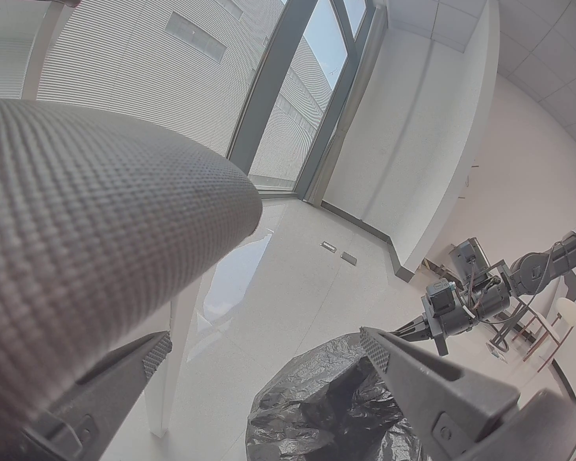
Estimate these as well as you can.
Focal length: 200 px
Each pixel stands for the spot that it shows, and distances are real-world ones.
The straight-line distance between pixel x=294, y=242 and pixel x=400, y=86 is 261.2 centimetres.
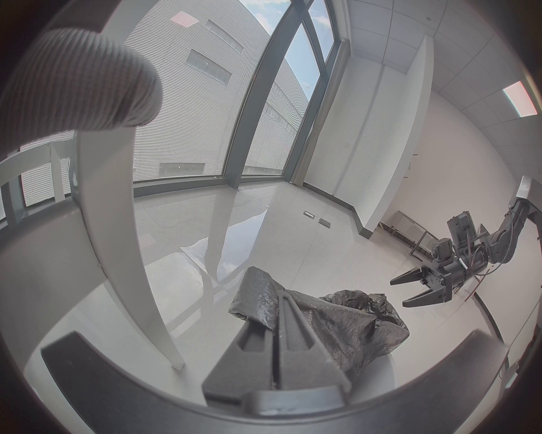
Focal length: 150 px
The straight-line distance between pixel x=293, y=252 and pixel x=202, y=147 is 95.6 centimetres.
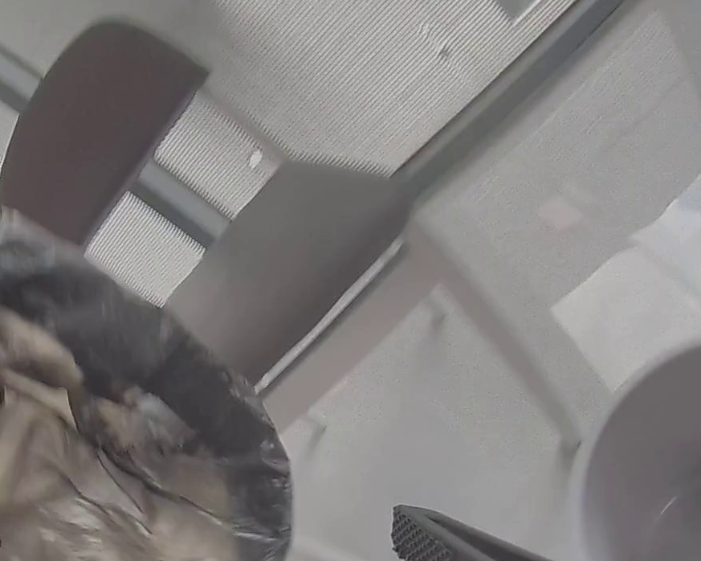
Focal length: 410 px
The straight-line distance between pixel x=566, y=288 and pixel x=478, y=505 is 36.0 centimetres.
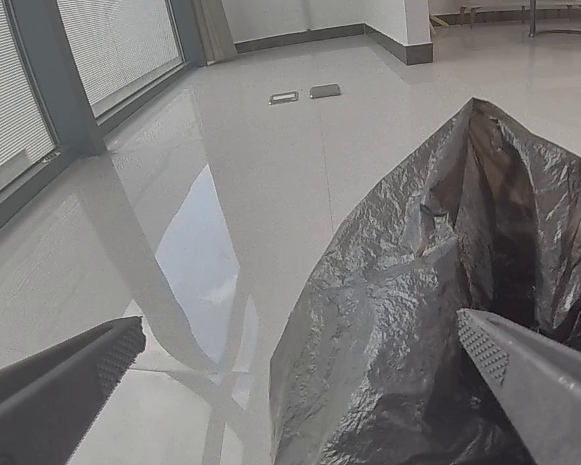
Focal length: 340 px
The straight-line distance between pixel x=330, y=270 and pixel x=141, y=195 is 78.6 centimetres.
